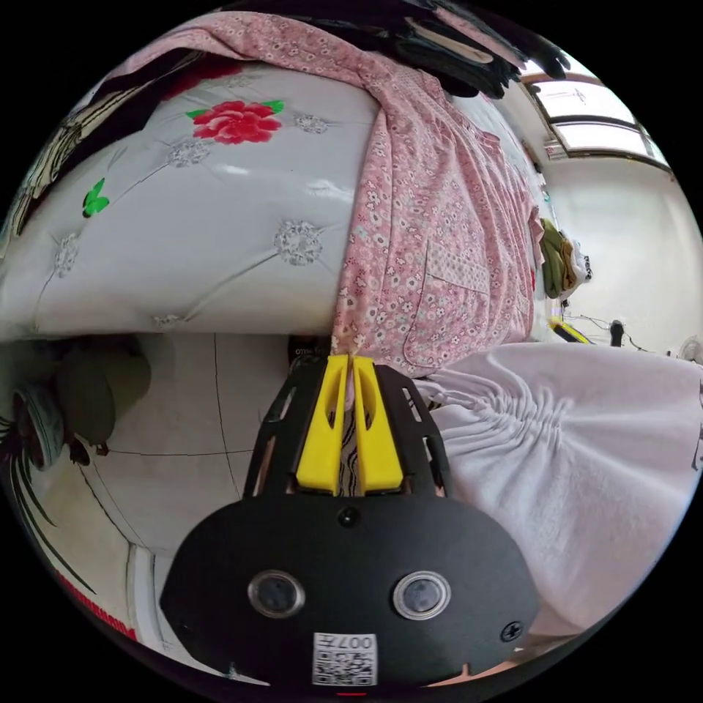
Find the depth of the spot at pixel x=303, y=404. Report lengths in inches. Roughly is fine.
Answer: 3 in
Tell me the distance from the viewpoint to the spot at pixel x=411, y=456. Report lengths in inches. Roughly is fine.
Answer: 3 in
Please tell me whether the spot at pixel x=299, y=247 or the spot at pixel x=317, y=474 is farther from the camera.
Answer: the spot at pixel x=299, y=247
How far from the camera would you say the spot at pixel x=414, y=443 is, in inches? Roughly is fine.
Answer: 3 in
